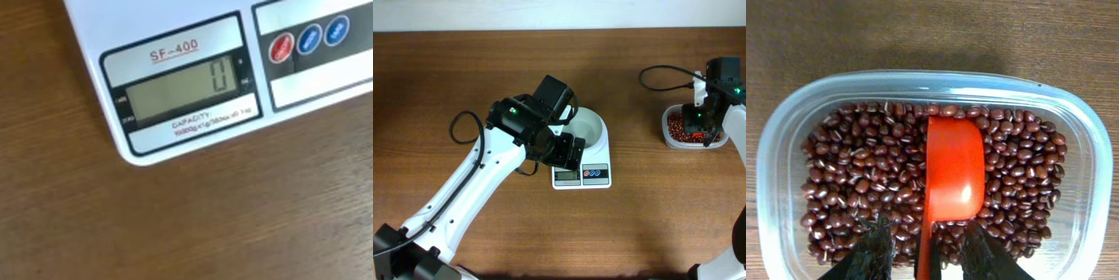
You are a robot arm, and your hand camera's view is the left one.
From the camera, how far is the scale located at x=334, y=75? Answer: 25.6 centimetres
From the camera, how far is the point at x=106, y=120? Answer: 26.4 centimetres
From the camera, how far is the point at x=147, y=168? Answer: 27.5 centimetres
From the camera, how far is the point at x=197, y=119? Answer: 25.3 centimetres
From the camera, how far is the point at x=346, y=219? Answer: 30.2 centimetres
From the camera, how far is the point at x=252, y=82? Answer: 25.0 centimetres
